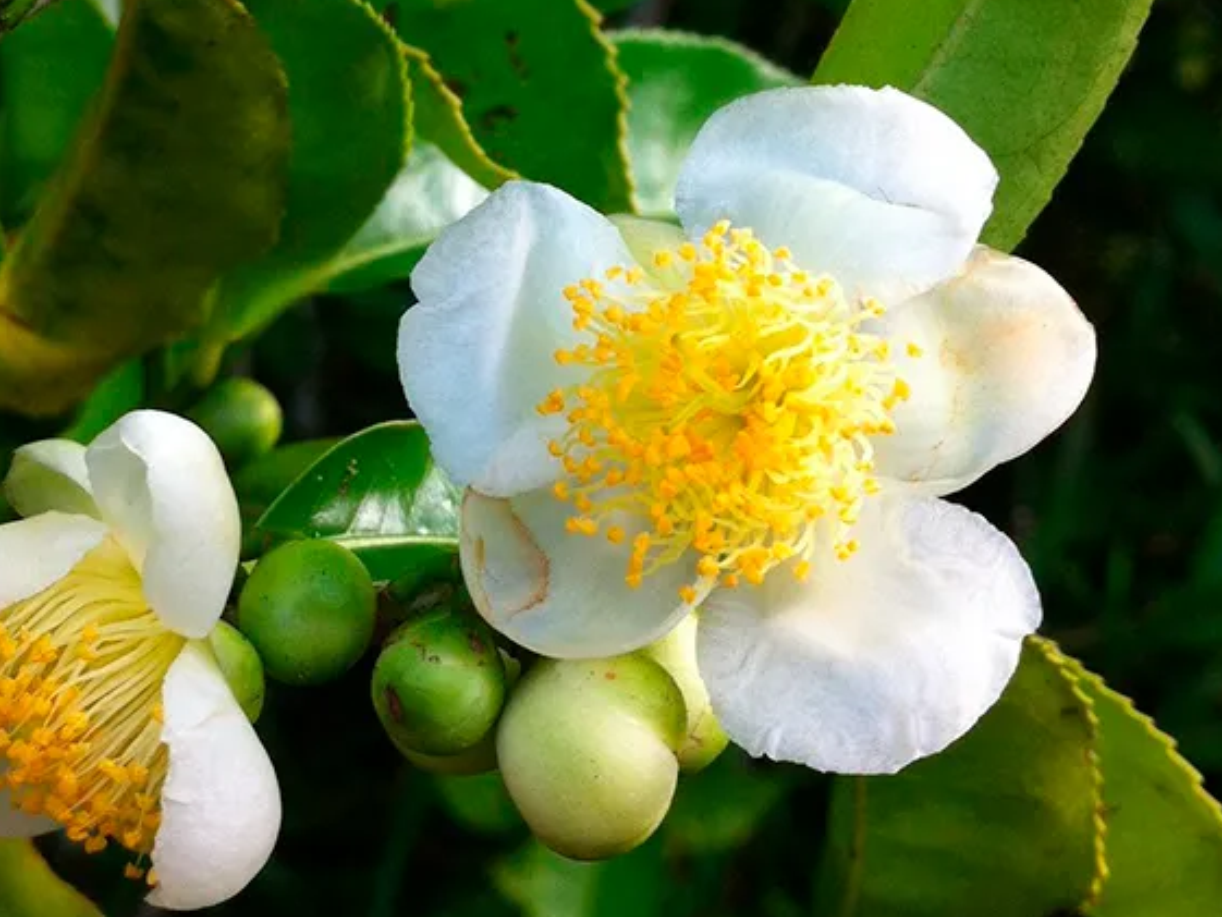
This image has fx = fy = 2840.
(1) how about the flower center @ column 722, row 410, is it farther than 8 cm from the camera
a) No
b) Yes
Solution: b
(2) What distance is the white petal @ column 870, row 641 from the camera at?
a) 7.6 cm
b) 2.0 cm
c) 3.9 cm
d) 15.1 cm
Solution: d
(3) Work out how far the white flower @ column 754, row 421 is from the camera's viewpoint.
a) 9.2 cm
b) 15.6 cm
Solution: b
(4) Please compute the straight-line distance between the flower center @ column 722, row 410 and the green fruit @ column 308, row 610.
Solution: 2.6 cm
(5) Need depth of the green fruit @ column 308, row 610 from the camera.
a) 15.0 cm
b) 8.5 cm
Solution: a
(6) depth from camera for pixel column 656, row 253
a) 5.0 cm
b) 16.3 cm
c) 2.8 cm
d) 9.1 cm
Solution: b
(7) Checking: how far is the green bud @ column 593, row 752 from my camera right now?
a) 5.0 cm
b) 25.3 cm
c) 14.8 cm
d) 8.6 cm
Solution: c
